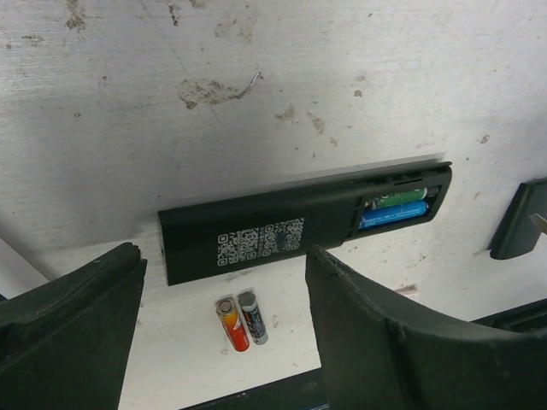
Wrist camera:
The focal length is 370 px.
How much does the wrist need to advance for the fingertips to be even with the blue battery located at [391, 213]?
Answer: approximately 38 millimetres
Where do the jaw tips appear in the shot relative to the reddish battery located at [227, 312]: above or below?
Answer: above
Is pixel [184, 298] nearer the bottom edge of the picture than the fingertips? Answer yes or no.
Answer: yes
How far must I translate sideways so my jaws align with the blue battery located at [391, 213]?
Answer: 85 millimetres to the right
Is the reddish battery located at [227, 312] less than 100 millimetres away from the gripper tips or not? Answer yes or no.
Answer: yes
